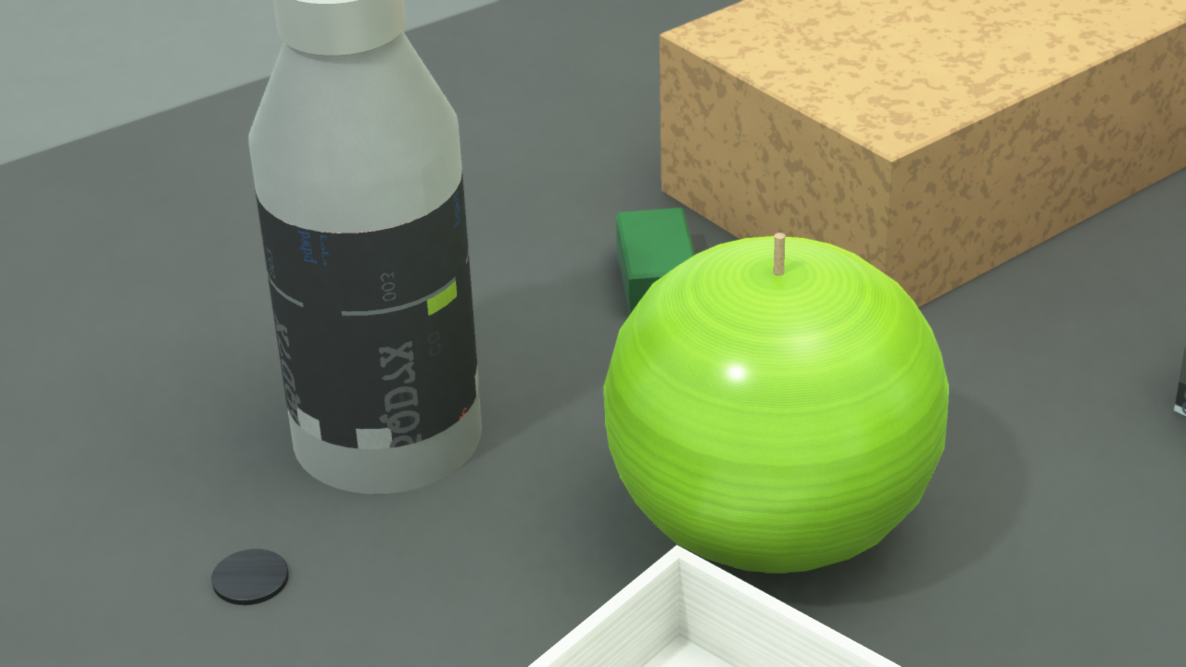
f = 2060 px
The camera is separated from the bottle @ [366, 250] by 49.2 centimeters.
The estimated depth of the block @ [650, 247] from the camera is 59.9 centimeters.
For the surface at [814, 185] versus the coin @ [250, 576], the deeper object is the surface at [814, 185].
